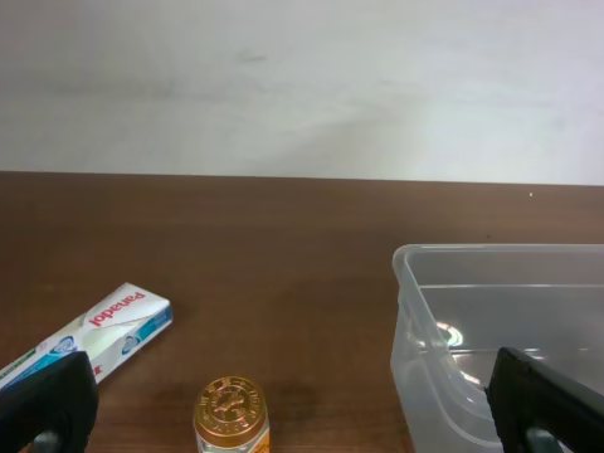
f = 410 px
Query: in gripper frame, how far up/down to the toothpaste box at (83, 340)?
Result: down by 5.0 inches
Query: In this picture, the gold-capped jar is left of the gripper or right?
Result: left
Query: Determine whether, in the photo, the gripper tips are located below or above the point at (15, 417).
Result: above
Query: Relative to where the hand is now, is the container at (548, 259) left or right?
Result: right
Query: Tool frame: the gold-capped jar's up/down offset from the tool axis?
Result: down by 4.5 inches
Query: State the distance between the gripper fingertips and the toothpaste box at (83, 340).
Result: 9.8 inches
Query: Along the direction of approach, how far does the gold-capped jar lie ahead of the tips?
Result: 3.3 inches
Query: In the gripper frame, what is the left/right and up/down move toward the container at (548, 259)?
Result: right by 7.1 inches, then down by 3.0 inches
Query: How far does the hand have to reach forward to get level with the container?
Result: 7.2 inches
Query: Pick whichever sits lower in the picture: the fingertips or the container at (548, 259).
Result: the fingertips
